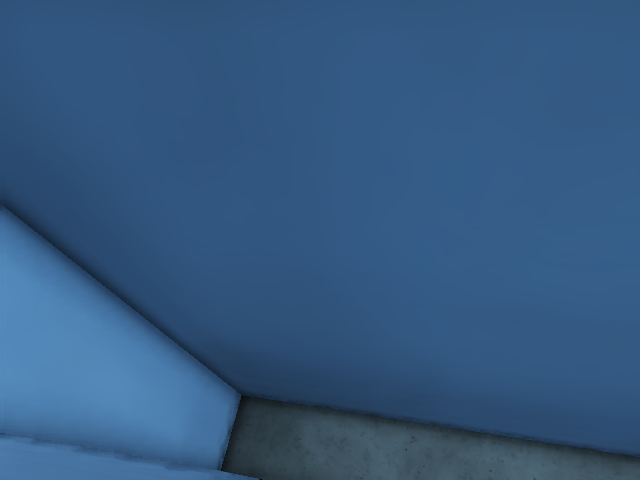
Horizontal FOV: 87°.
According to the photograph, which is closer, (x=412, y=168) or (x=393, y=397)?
(x=412, y=168)

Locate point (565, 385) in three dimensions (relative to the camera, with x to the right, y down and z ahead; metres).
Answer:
(0.311, 0.185, 0.424)

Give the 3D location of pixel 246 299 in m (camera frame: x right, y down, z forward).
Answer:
(-0.082, 0.066, 0.371)

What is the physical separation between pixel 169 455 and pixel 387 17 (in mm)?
678

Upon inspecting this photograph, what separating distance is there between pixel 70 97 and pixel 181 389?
0.529 meters

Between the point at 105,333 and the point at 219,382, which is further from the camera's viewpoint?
the point at 219,382

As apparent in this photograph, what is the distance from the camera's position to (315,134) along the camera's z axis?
18.2cm

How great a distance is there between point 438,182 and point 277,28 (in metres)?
0.116

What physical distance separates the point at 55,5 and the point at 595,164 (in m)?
0.267

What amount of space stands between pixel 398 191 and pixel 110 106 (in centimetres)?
17.4

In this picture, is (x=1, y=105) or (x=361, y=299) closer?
(x=1, y=105)

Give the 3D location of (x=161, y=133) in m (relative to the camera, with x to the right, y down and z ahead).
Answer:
(-0.094, -0.063, 0.199)

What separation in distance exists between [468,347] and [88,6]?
16.53 inches

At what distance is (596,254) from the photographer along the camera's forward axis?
0.728 feet

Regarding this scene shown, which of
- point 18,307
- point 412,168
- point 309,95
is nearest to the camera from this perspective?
point 309,95

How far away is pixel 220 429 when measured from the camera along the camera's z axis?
73.9 centimetres

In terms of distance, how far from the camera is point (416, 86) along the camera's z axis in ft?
0.500

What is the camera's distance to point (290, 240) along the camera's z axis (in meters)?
0.266

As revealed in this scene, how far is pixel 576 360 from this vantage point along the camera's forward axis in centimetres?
35.9

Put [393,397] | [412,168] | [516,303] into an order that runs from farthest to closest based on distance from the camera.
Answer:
1. [393,397]
2. [516,303]
3. [412,168]

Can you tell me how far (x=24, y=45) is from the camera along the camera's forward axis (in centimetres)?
16.8

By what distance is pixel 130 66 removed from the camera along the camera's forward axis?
0.167 metres

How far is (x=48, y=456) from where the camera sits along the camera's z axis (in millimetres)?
130
